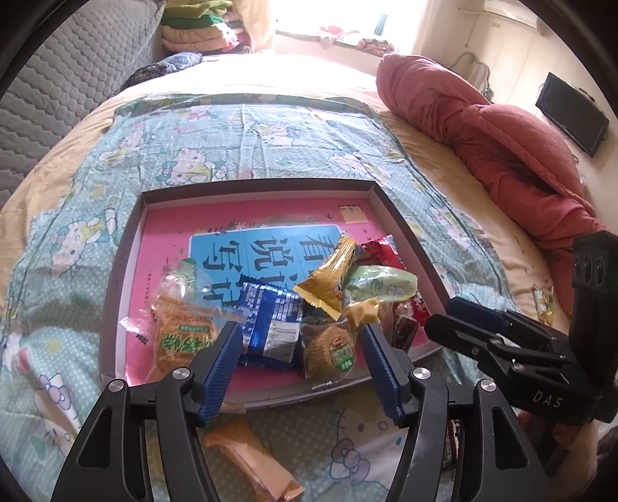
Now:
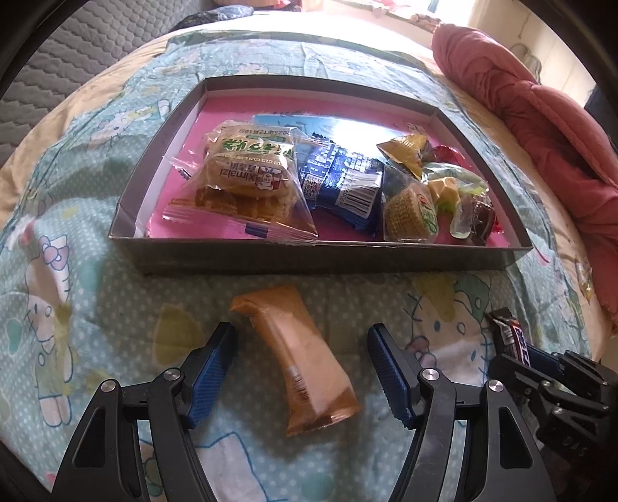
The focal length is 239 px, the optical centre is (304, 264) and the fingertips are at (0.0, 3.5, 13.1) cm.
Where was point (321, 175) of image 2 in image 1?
[247, 333]
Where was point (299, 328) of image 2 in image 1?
[253, 452]
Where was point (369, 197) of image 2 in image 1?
[289, 348]
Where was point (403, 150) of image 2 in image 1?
[323, 286]
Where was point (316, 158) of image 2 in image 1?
[243, 312]
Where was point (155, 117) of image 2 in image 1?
[104, 237]
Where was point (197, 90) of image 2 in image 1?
[136, 210]
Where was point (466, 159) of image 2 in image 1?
[398, 249]
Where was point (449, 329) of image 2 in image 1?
[372, 427]
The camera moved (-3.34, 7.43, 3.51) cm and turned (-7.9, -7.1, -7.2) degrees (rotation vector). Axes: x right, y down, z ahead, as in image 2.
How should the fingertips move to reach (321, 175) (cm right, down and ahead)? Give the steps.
In image 1: (247, 333)
Lens distortion: too large to triangulate
Depth by eye ≈ 13.3 cm
Right of the camera ≈ 1.0 cm
Down from the camera ≈ -5.3 cm
From the fingertips = (right, down, depth) - fingertips = (1.0, -5.3, 13.3) - (0.0, 3.5, 13.1) = (1.0, -8.8, 0.2) cm
If I closed now, would that point be between the fingertips? no
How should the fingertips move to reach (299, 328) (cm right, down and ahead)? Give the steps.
In image 1: (253, 452)
Lens distortion: too large to triangulate
Depth by eye ≈ 10.2 cm
Right of the camera = (x - centre x) × depth / focal length = (299 - 304) × 10.2 / 239 = -0.2 cm
Down from the camera = (y - centre y) × depth / focal length = (328 - 264) × 10.2 / 239 = 2.7 cm
From the fingertips = (right, down, depth) - fingertips = (-0.2, 2.7, 10.2) - (0.0, 3.5, 13.1) = (-0.2, -0.8, -2.9) cm
If I closed now, would that point be between the fingertips? maybe
